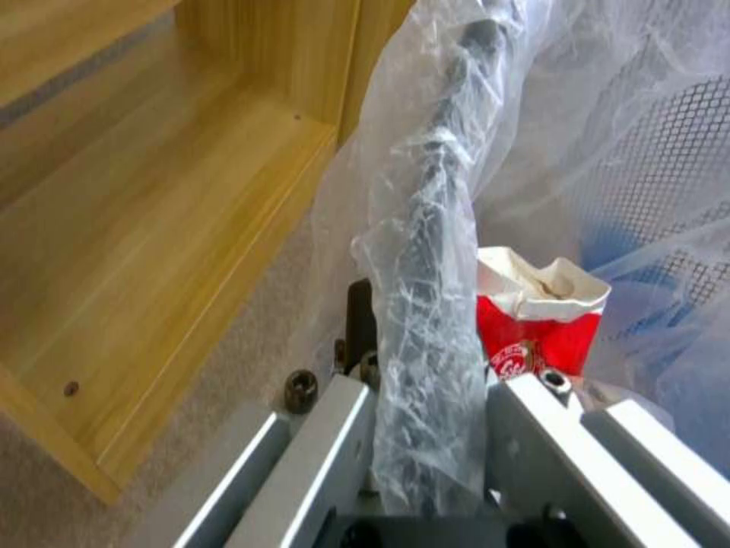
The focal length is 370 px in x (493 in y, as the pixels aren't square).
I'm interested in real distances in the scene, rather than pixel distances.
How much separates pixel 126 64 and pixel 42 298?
0.391 metres

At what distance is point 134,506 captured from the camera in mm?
454

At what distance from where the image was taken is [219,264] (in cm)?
53.2

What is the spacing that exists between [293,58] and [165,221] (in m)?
0.319

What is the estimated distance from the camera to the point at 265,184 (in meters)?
0.621

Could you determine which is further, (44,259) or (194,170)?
(194,170)

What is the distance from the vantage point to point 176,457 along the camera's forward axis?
49.0 cm

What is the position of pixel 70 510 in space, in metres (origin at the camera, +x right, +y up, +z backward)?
(-0.349, -0.210, -0.440)

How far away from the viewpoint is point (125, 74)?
66.7 cm

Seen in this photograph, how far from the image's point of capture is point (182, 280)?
1.663 feet

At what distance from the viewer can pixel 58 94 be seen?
1.989ft

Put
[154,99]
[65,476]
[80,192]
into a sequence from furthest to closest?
1. [154,99]
2. [80,192]
3. [65,476]

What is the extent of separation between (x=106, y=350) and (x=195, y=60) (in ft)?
1.576

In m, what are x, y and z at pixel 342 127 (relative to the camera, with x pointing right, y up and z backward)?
(-0.045, 0.239, -0.803)

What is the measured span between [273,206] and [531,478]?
56.6cm

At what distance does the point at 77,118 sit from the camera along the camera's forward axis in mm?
595

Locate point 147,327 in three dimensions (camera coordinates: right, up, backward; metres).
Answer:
(-0.271, -0.049, -0.466)

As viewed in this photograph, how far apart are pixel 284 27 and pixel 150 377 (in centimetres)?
48.5

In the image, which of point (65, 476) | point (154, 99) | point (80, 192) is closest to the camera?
point (65, 476)

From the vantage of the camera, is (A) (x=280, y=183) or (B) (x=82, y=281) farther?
(A) (x=280, y=183)

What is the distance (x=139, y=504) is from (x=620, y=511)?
53.9 centimetres

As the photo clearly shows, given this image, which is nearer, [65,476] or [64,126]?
[65,476]

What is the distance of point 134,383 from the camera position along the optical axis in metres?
0.432
